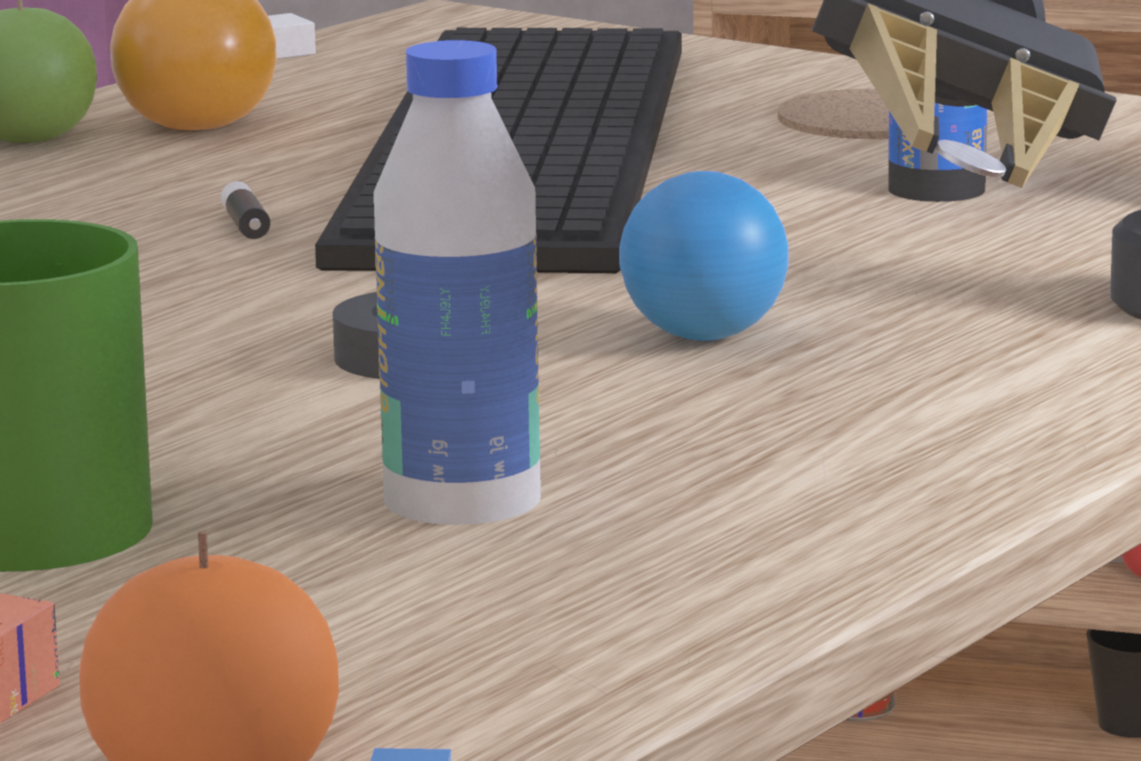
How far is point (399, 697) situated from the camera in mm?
1053

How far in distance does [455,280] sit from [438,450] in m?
0.060

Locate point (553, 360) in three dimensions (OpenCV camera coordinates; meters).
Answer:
(-0.007, -0.008, 1.375)

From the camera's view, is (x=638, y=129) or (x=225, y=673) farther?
(x=638, y=129)

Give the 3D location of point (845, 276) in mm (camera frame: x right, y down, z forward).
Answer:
(115, -44, 1482)

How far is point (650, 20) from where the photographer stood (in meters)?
4.587

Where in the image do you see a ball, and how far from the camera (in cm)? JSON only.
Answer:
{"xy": [703, 256], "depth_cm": 135.8}

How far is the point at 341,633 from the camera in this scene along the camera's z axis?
1103mm

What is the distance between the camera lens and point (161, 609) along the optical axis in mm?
955

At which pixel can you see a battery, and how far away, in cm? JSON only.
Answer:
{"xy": [245, 210], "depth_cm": 154.9}

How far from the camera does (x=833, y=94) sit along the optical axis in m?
1.791

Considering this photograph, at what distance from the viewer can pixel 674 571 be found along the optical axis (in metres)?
1.151

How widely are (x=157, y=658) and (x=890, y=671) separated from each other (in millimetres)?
275

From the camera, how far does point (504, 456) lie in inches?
47.02

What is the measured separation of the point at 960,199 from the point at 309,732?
70.3cm

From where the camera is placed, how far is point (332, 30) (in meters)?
1.978

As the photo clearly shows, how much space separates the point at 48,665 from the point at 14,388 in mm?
120

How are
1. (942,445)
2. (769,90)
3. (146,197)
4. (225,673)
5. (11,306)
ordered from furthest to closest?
1. (769,90)
2. (146,197)
3. (942,445)
4. (11,306)
5. (225,673)

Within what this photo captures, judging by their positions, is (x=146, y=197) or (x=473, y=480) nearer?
(x=473, y=480)
